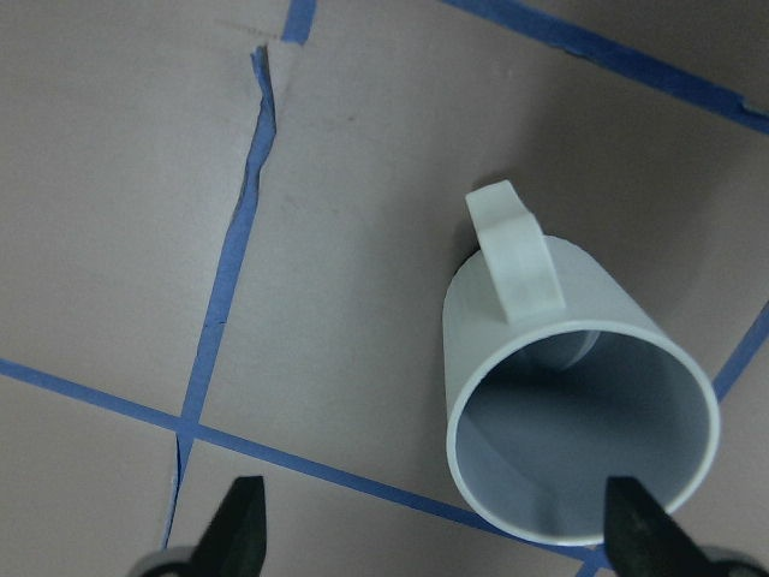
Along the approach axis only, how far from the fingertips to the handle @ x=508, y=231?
About 18mm
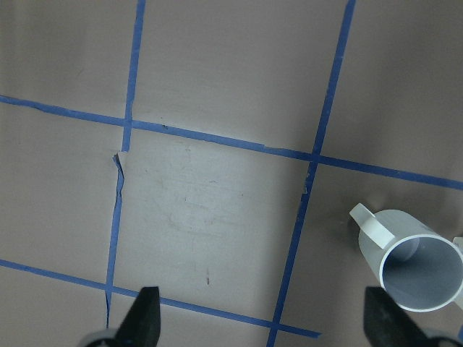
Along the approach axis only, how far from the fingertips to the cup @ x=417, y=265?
About 236mm
